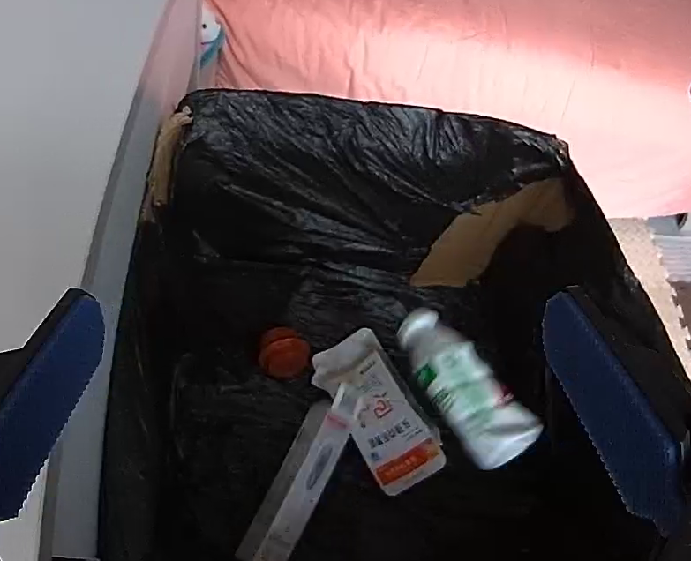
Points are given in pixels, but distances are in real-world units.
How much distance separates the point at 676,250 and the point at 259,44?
1.247 m

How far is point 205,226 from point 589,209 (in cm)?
30.8

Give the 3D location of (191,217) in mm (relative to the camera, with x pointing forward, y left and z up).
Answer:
(428, 124, 49)

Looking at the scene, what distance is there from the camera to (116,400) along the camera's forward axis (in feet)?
0.840

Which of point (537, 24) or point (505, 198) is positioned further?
point (537, 24)

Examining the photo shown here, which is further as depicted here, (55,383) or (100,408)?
(100,408)

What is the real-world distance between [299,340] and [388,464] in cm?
13.5

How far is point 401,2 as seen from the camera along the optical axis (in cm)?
86.7

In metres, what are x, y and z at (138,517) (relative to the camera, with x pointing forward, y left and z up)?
(0.230, 0.094, -0.118)

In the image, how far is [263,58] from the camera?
842 mm

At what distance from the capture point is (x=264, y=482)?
0.423 metres

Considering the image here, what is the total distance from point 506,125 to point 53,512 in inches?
15.40

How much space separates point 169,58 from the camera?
0.342 metres

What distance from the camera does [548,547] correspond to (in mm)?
425

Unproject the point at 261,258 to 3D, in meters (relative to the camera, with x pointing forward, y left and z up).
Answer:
(0.496, 0.076, 0.019)

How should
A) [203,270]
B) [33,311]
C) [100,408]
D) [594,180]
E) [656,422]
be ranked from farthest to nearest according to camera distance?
[594,180], [203,270], [100,408], [33,311], [656,422]

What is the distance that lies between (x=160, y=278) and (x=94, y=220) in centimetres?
14.4

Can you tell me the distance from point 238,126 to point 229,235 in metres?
0.107

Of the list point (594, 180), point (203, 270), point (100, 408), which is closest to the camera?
point (100, 408)

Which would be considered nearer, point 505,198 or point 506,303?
point 505,198

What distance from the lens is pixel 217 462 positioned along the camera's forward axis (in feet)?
1.396

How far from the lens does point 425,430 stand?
463 millimetres

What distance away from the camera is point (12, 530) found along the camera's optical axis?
141 millimetres
